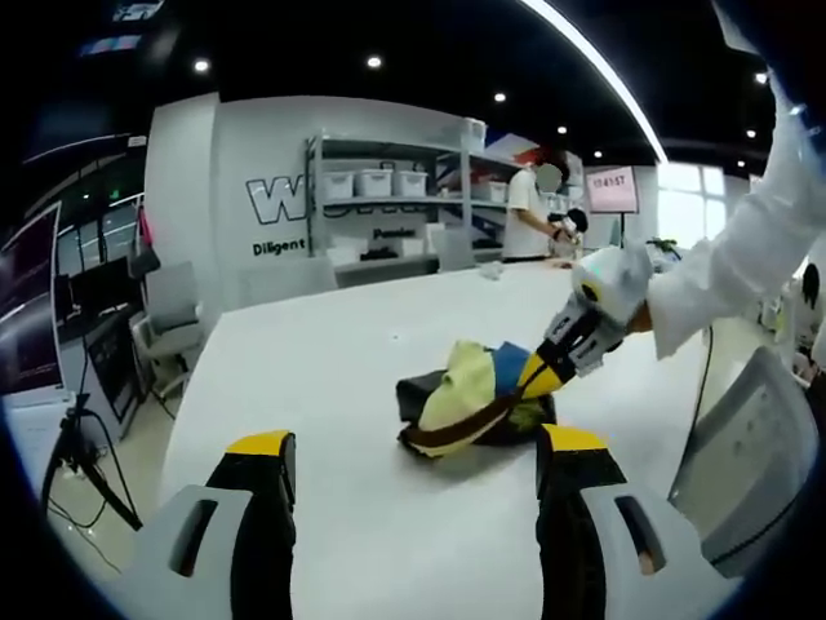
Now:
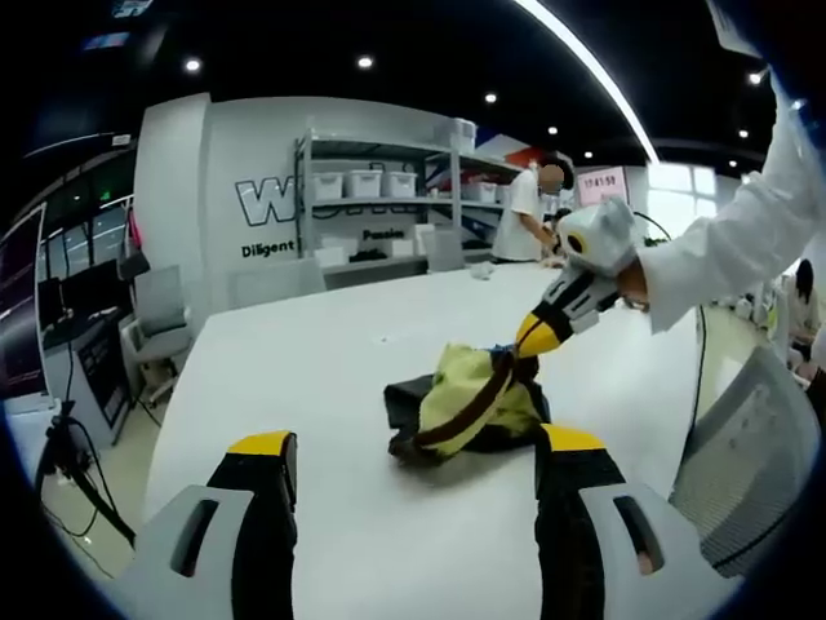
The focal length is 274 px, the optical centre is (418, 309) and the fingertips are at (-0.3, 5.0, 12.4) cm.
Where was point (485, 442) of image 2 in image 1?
[493, 436]
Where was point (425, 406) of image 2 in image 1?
[432, 404]
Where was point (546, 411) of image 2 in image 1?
[551, 409]
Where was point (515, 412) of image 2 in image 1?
[521, 409]
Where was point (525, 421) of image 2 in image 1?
[531, 417]
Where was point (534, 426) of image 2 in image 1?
[539, 424]
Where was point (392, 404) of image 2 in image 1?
[404, 398]
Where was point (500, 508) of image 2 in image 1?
[505, 502]
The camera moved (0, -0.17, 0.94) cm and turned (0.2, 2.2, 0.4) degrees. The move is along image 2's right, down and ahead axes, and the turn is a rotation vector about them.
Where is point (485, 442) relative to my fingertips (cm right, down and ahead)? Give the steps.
Same point in image 1: (493, 436)
Lens distortion: too large to triangulate
Depth ~ 28.3 cm
Right of the camera ~ 7.7 cm
Down from the camera ~ 15.4 cm
From the fingertips = (right, down, depth) - fingertips = (7.7, 15.4, 28.3) - (-0.3, 5.0, 12.4) = (8.0, 10.4, 15.9) cm
Between the fingers? no
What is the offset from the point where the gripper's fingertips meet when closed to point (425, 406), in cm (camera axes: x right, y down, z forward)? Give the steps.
Same point in image 1: (432, 404)
Lens distortion: small
Without the rotation = (432, 404) rotated by (-0.2, -2.2, -0.4) degrees = (422, 405)
Parallax in x = 422 - 425 = -3 px, too small to triangulate
Depth ~ 27.4 cm
Right of the camera ~ 0.7 cm
Down from the camera ~ 10.2 cm
From the fingertips = (right, down, depth) - fingertips = (0.7, 10.2, 27.4) - (-0.3, 5.0, 12.4) = (1.0, 5.2, 15.0) cm
Between the fingers? no
